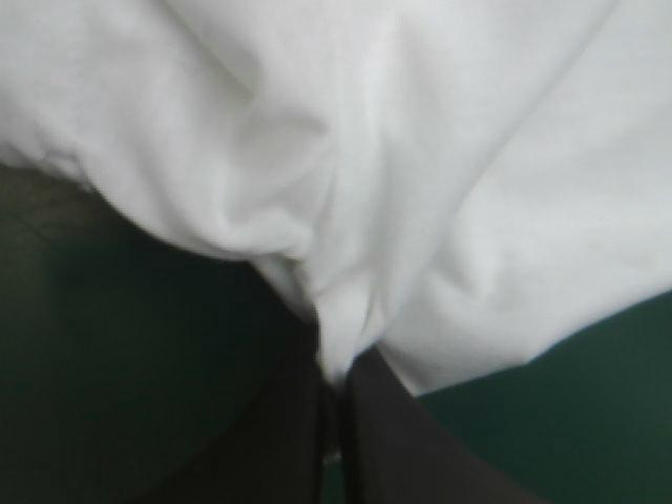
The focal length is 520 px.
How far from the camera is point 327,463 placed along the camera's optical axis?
12.8 cm

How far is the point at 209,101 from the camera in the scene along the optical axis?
0.099 metres

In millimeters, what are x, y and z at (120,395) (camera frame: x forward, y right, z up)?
(117, -47, -38)

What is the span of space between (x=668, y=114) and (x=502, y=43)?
1.79 inches

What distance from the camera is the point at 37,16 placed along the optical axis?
9.1 centimetres

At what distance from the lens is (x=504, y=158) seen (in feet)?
0.375

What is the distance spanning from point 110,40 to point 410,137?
5.9 cm

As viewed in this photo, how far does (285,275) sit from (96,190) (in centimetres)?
4.1

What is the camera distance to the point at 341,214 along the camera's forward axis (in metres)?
0.104

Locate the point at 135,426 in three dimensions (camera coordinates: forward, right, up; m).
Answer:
(0.120, -0.045, -0.046)

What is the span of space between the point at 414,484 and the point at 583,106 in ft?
0.294

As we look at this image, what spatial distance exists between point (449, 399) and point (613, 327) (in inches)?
1.75

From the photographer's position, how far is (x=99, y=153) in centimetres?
9.8

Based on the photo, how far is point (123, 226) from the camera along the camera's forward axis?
0.106m

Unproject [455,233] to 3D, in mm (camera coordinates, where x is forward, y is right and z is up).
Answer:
(114, 27, -2)

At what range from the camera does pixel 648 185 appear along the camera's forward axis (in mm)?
120

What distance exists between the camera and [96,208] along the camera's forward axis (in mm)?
104

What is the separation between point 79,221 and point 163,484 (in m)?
0.061
